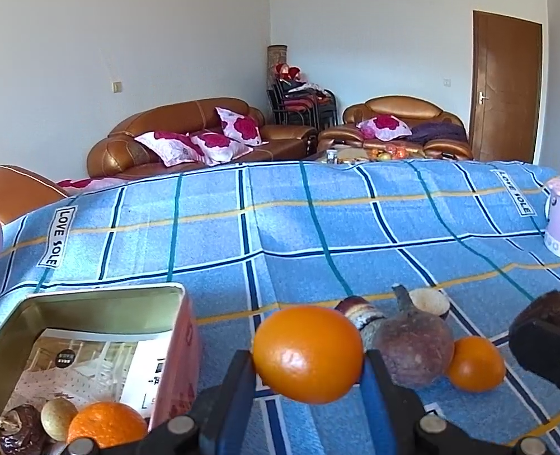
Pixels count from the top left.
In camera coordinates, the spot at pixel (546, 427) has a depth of 12.8 cm.
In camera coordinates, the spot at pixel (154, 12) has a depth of 248.6 cm.
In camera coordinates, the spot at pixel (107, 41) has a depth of 216.3 cm.
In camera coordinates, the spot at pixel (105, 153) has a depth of 215.2 cm.
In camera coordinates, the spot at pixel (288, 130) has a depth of 346.3 cm.
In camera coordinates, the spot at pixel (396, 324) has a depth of 17.7 cm.
